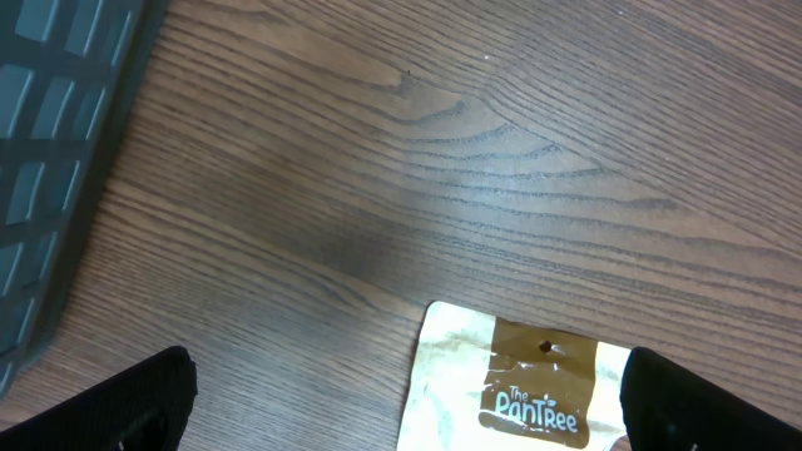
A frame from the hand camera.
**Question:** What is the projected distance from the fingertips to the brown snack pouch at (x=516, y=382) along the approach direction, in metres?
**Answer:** 0.123 m

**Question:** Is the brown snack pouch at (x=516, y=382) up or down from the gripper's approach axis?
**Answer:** down

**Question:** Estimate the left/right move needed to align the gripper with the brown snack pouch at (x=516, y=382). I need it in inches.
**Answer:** right by 3.0 in

